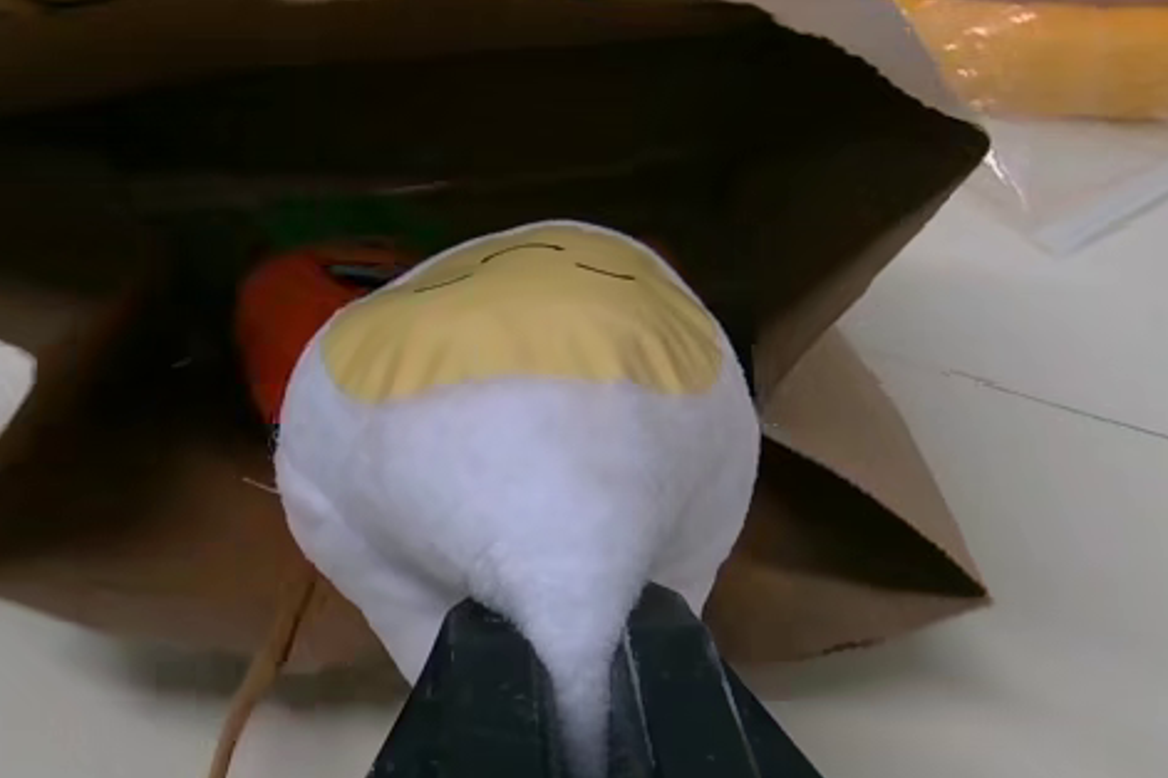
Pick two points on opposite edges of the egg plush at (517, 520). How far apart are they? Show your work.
True size ≈ 5.6 cm
Edges: (390, 654), (713, 317)
Size in pixels = √((713 - 390)² + (654 - 317)²) = 467 px
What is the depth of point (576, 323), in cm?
10.5
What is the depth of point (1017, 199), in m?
0.320
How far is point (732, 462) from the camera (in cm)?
11.4
